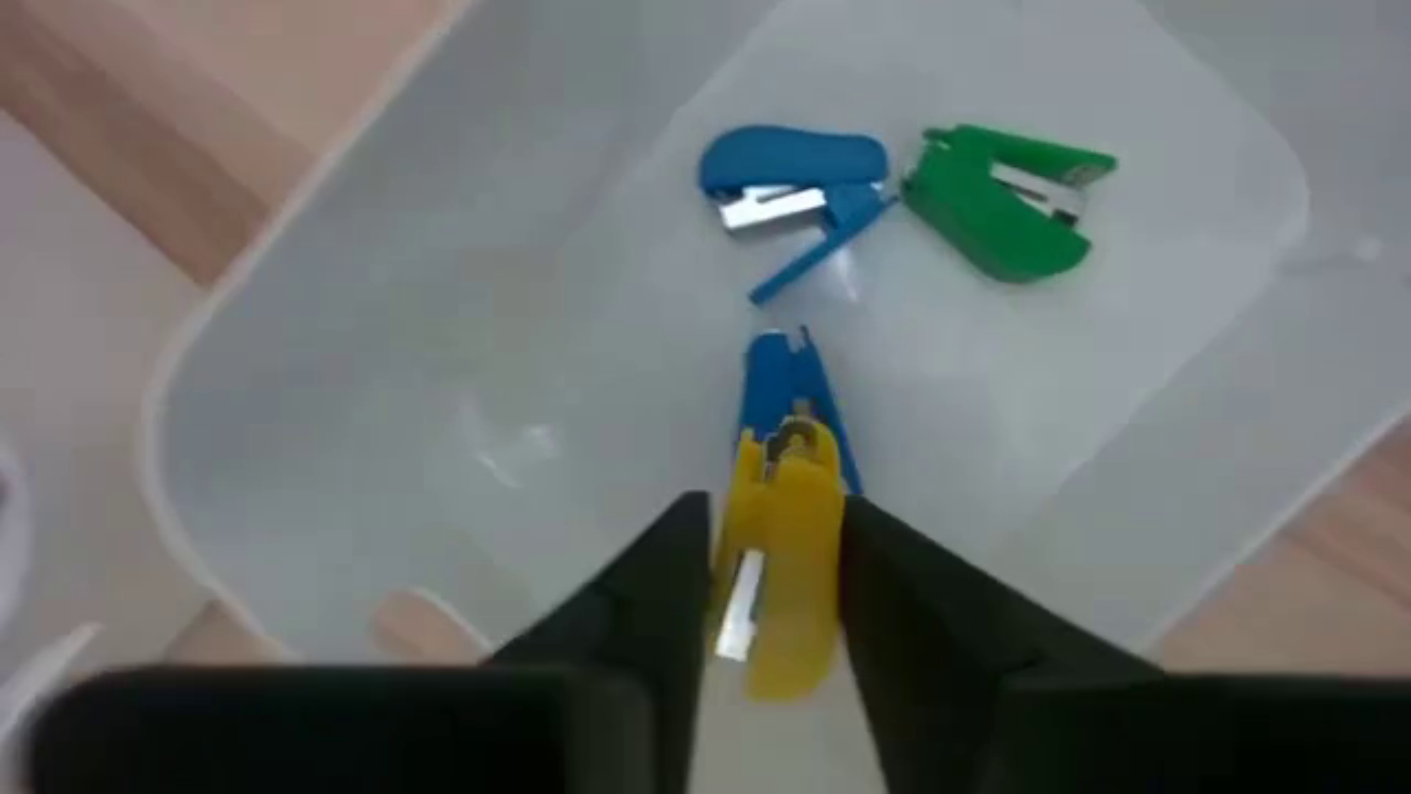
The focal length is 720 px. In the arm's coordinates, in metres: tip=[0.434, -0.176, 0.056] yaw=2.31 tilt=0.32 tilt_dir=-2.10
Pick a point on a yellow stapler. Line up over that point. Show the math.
Yellow stapler: at (777, 561)
Spot straight below the gripper: (777, 526)
Error right in the picture ~ 0.000 m
Error up in the picture ~ -0.003 m
Picture right, in the arm's axes = (cos(yaw), sin(yaw)) = (cos(2.31), sin(2.31)) = (-0.674, 0.739)
Picture up, in the arm's axes = (-sin(yaw), cos(yaw)) = (-0.739, -0.674)
Move = error right * picture right + error up * picture up = 0.000 * (-0.674, 0.739) + (-0.003) * (-0.739, -0.674) = (0.002, 0.002) m
New position = tip + move = (0.434, -0.176) + (0.002, 0.002) = (0.436, -0.174) m
Distance to move = sqrt(0.002**2 + 0.002**2) = 0.003 m
Lined up already (within 0.02 m)? 0.003 < 0.02, so yes
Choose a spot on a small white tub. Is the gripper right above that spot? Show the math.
Small white tub: at (334, 376)
Spot straight below the gripper: (777, 526)
Error right in the picture ~ -0.078 m
Error up in the picture ~ 0.023 m
Picture right, in the arm's axes = (cos(yaw), sin(yaw)) = (cos(2.31), sin(2.31)) = (-0.674, 0.739)
Picture up, in the arm's axes = (-sin(yaw), cos(yaw)) = (-0.739, -0.674)
Move = error right * picture right + error up * picture up = -0.078 * (-0.674, 0.739) + 0.023 * (-0.739, -0.674) = (0.036, -0.073) m
New position = tip + move = (0.434, -0.176) + (0.036, -0.073) = (0.470, -0.249) m
Distance to move = sqrt(0.036**2 + (-0.073)**2) = 0.081 m
Lined up (within 0.02 m)? 0.081 >= 0.02, so no
